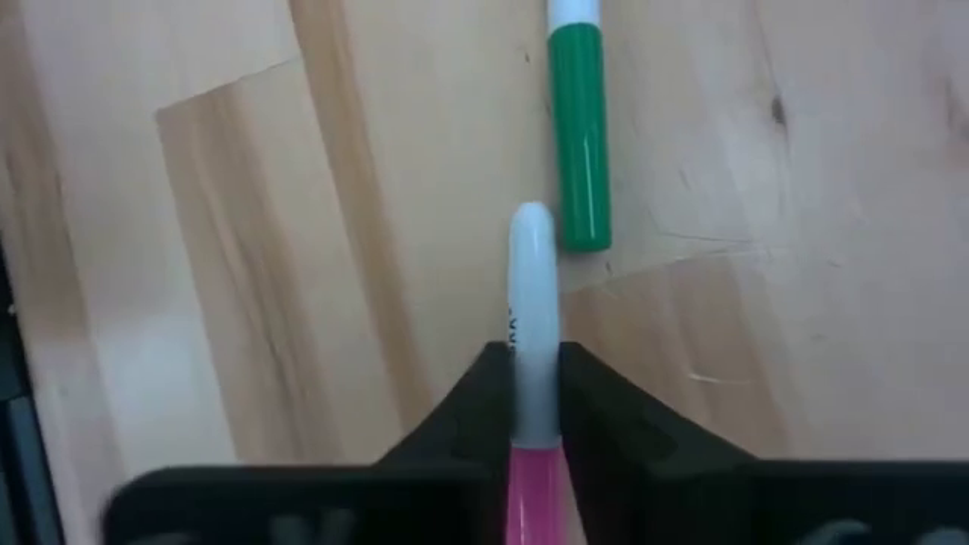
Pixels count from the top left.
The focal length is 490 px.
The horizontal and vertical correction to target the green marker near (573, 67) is 0.4 cm right and 6.0 cm up.
